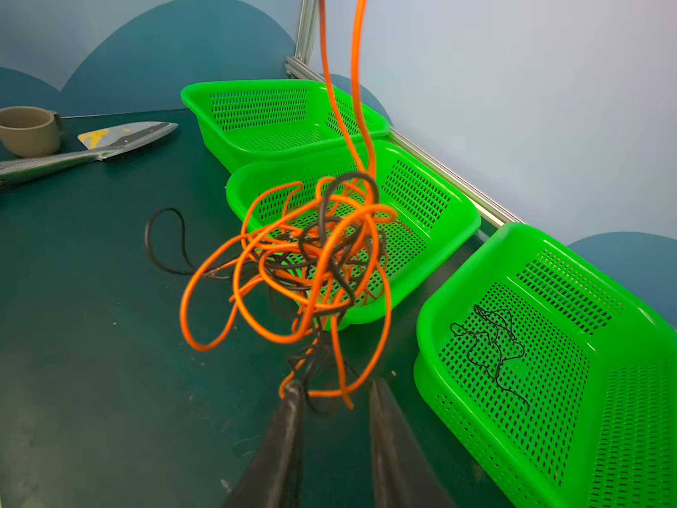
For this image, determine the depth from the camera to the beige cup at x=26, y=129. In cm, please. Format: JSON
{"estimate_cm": 38.6}

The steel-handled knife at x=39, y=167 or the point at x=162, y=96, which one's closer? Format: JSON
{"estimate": "steel-handled knife at x=39, y=167"}

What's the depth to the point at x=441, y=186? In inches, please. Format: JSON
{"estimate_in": 20.8}

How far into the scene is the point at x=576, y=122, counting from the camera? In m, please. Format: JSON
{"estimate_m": 0.472}

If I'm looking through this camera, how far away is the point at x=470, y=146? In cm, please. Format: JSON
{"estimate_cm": 59.8}

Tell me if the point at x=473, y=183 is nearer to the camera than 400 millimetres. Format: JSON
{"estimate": false}

